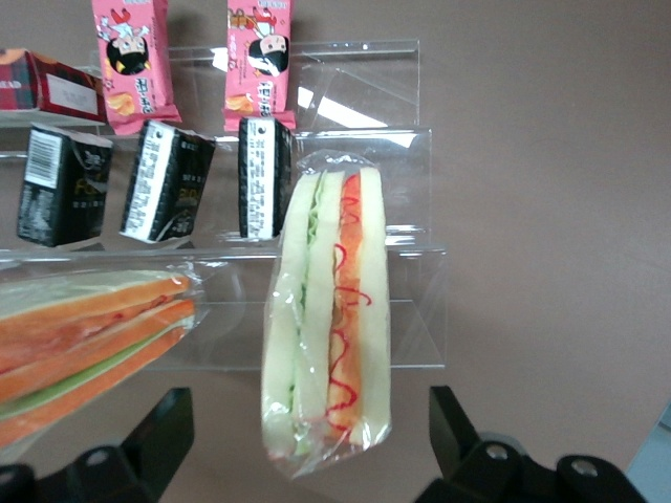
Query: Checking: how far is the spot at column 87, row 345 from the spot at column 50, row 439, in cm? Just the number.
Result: 34.9
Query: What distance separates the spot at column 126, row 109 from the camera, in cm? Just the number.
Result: 32.0
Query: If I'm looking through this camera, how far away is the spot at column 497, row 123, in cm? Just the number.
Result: 37.3
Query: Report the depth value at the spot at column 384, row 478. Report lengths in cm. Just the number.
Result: 42.6
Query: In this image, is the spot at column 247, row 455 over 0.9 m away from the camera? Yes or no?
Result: no
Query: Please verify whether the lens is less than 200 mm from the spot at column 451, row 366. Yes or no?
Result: no
